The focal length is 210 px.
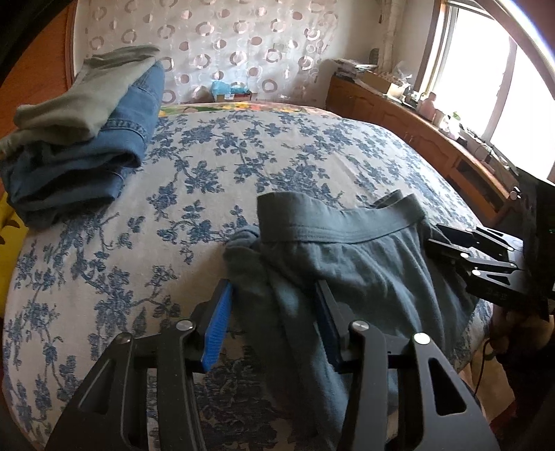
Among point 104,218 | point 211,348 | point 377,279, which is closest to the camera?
point 211,348

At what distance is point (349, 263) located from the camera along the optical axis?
116 millimetres

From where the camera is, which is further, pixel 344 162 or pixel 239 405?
pixel 344 162

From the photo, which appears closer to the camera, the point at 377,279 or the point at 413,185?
the point at 377,279

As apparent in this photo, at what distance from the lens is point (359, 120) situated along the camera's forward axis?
151.0 cm

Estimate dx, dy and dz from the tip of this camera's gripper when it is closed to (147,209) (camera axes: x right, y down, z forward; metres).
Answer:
(-0.103, -0.056, 0.026)

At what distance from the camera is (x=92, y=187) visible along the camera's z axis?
5.03 inches

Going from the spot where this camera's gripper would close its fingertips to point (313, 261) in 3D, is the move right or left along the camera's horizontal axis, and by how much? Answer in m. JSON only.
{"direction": "right", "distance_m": 0.021}

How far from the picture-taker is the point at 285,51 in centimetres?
133.2

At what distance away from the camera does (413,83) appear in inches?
45.65

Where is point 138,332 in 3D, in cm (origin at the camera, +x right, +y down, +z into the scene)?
(-7.6, 5.6, 9.6)

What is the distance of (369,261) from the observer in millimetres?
119

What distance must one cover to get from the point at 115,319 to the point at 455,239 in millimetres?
286

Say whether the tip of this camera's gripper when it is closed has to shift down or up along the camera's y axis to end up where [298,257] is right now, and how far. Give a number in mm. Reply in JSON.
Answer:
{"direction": "up", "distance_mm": 23}

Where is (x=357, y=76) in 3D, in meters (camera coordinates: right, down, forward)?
(0.743, -1.380, 1.387)

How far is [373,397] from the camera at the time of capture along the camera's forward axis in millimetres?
41

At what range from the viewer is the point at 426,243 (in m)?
0.153

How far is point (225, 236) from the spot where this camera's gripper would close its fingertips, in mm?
51

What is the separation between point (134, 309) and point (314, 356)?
10.6 cm

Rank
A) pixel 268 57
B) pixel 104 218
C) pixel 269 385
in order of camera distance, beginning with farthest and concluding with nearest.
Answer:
1. pixel 268 57
2. pixel 104 218
3. pixel 269 385

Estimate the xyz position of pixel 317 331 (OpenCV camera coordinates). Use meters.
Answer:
(0.023, 0.048, 0.098)

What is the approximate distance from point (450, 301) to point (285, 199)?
0.158 metres

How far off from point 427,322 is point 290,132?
29.0 centimetres

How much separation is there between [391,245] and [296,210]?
0.264 feet

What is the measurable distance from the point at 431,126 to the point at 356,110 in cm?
71.8

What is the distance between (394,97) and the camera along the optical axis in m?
1.214

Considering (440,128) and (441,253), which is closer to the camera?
(441,253)
